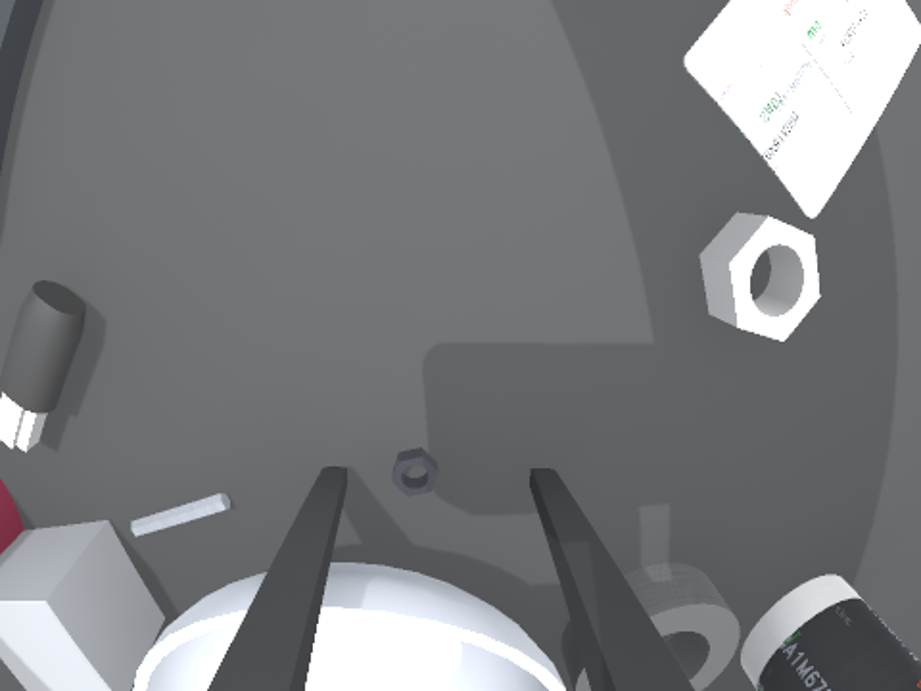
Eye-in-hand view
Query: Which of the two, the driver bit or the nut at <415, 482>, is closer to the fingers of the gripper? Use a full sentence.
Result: Looking at the driver bit and the nut at <415, 482>, the one closer to the robot's fingers is the nut.
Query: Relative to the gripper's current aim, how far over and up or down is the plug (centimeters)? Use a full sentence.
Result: Aiming the tool tip at the plug without moving forward requires 9.2cm left and 3.2cm up.
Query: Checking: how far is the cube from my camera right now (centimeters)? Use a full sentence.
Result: Judging by eye, the cube is 10.0cm from the camera.
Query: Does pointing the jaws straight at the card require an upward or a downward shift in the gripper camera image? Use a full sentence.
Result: To line up on the card, the camera view shows the gripper should go up.
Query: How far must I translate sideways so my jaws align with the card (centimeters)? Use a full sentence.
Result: The side offset from the fingertips to the card works out to 9.2cm right.
